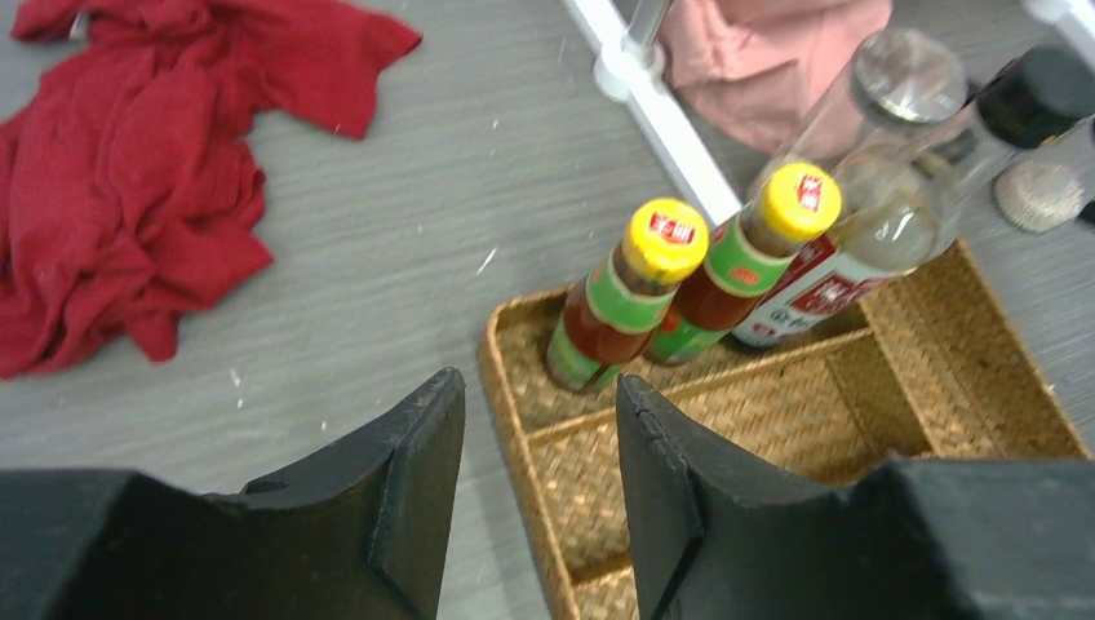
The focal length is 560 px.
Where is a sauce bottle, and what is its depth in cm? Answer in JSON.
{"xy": [617, 302], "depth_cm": 25.4}
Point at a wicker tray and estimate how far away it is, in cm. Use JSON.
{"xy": [860, 410], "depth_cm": 40.0}
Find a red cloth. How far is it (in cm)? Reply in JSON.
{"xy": [131, 175], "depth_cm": 34.6}
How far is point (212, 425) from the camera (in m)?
0.35
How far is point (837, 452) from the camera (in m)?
0.40
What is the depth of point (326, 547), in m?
0.06
